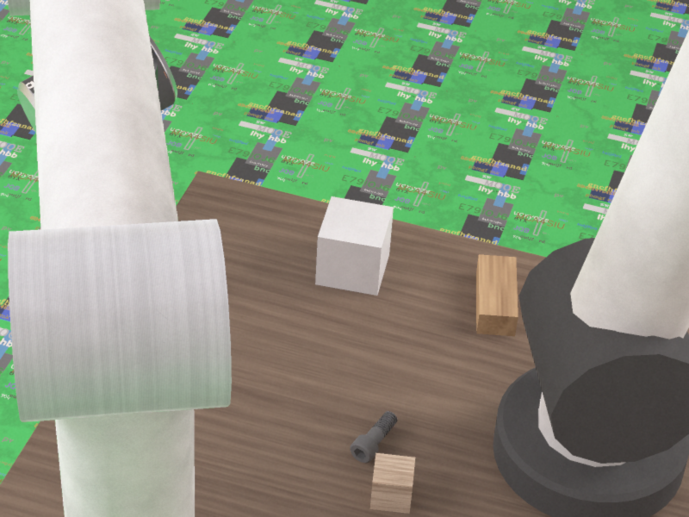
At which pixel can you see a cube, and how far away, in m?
(353, 246), 1.377 m

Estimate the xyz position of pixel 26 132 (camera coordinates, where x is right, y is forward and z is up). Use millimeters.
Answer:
(-545, 2956, 216)

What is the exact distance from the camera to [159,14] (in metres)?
3.241

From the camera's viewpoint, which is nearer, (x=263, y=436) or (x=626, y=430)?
(x=626, y=430)

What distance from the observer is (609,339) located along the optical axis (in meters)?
1.148

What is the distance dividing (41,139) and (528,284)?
0.424 m

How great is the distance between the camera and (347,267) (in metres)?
1.394

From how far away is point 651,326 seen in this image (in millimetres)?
1141

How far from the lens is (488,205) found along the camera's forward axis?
2870 mm

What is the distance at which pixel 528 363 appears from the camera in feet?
4.453

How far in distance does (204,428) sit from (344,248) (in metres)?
0.194

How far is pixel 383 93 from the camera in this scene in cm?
308.9

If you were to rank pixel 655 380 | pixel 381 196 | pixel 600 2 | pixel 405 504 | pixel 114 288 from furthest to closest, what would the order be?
pixel 600 2, pixel 381 196, pixel 405 504, pixel 655 380, pixel 114 288

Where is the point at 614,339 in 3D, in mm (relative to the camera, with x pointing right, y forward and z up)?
(179, 1145, -54)

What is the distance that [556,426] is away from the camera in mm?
1173

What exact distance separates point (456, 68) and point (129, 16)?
216.0 centimetres

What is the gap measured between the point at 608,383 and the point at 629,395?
0.021 metres

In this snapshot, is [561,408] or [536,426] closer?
[561,408]
